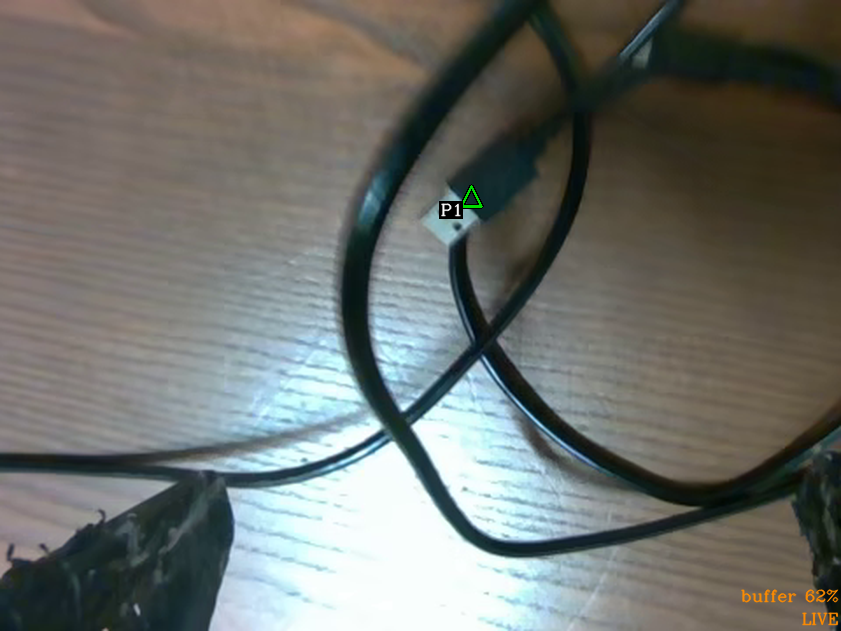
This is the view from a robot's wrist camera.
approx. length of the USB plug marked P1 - 39 mm
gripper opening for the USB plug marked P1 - 16 mm
